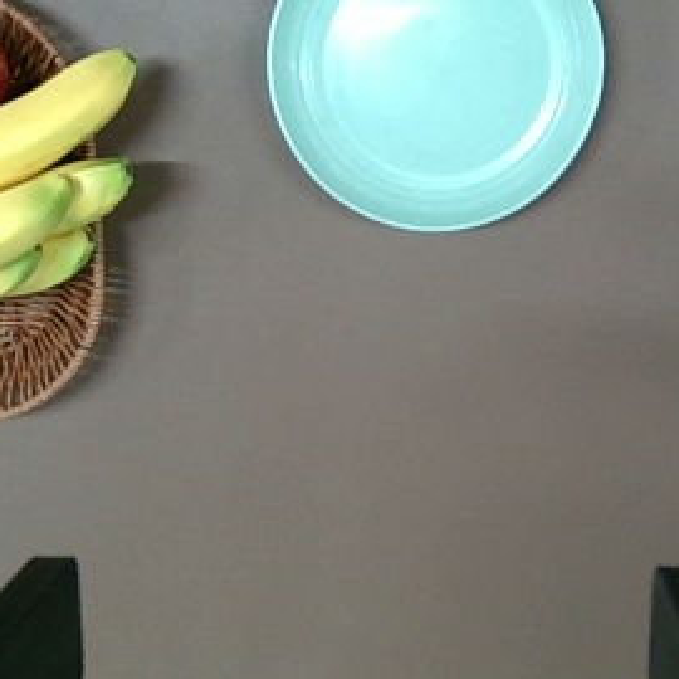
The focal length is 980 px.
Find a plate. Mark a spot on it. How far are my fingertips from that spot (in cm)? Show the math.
Where the fingertips would meet: at (366, 620), depth ≈ 16.4 cm
Plate: at (433, 28), depth ≈ 58.8 cm
Forward = object depth - fingertip depth = 58.8 - 16.4 = 42.4 cm
Right of the fingertips ≈ 1.4 cm
Down from the fingertips ≈ -19.7 cm
Straight-line distance = √(forward² + right² + down²) = √(42.4² + 1.4² + (-19.7)²) = 46.8 cm
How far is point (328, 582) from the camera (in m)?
0.67
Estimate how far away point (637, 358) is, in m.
0.62
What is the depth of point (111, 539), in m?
0.67
